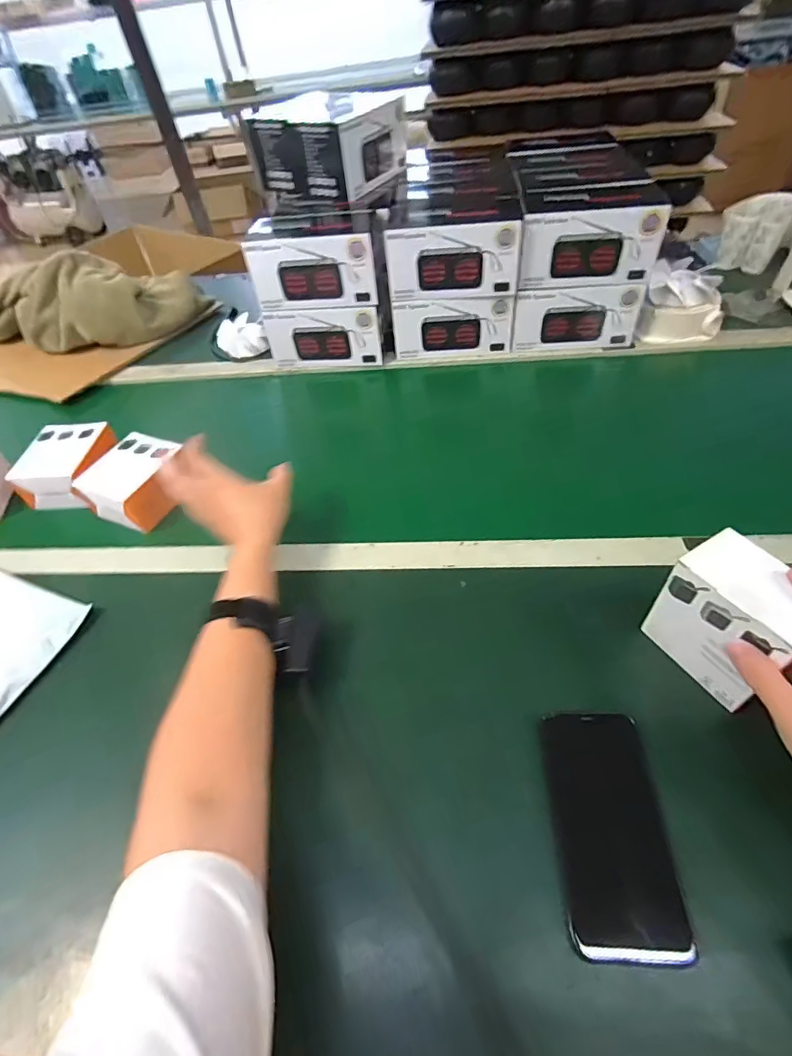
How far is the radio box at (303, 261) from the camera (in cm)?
78.4
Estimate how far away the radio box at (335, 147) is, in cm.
82.7
